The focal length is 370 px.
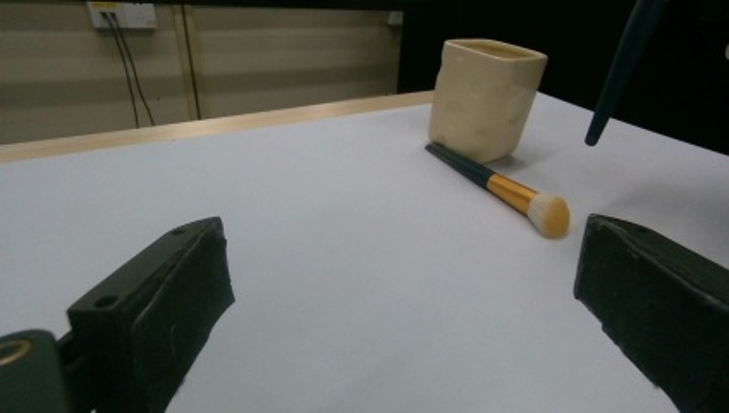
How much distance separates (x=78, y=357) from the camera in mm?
58

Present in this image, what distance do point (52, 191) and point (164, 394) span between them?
0.295 m

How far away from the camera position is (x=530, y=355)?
20.1cm

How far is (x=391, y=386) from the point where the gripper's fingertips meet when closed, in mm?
104

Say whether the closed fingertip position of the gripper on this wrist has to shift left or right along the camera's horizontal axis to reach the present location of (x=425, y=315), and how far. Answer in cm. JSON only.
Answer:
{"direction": "right", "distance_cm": 2.6}

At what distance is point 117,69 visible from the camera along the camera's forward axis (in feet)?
3.870

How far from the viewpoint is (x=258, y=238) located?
26.0 centimetres

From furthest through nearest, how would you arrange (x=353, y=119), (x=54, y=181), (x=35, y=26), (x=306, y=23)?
(x=306, y=23), (x=35, y=26), (x=353, y=119), (x=54, y=181)

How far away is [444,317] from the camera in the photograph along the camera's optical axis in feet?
0.715

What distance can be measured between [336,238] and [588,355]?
169 millimetres

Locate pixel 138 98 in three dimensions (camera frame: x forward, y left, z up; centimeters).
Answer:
(126.0, 76.6, 36.5)

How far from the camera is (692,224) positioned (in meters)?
0.332

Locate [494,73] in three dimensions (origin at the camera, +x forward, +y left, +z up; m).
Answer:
(0.329, -0.116, 0.118)

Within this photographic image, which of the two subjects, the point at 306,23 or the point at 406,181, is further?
the point at 306,23

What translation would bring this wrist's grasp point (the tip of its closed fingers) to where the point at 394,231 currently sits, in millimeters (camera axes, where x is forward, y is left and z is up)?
(169, -13, -12)

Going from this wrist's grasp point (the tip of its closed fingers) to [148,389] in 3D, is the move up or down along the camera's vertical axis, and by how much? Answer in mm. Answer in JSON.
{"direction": "down", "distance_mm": 24}

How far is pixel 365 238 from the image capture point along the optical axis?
0.892 ft

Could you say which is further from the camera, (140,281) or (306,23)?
(306,23)

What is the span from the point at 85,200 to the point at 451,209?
285 mm

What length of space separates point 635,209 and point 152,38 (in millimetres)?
1384

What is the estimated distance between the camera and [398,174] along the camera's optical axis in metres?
0.356

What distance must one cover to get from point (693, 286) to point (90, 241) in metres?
0.293

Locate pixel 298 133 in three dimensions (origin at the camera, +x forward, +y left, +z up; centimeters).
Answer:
(41.2, 7.2, 8.0)

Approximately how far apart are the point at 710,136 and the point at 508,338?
727mm

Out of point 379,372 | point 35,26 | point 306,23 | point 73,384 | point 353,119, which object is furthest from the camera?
point 306,23

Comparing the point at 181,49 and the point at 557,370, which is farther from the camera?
the point at 181,49

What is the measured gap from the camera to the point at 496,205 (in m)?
0.327
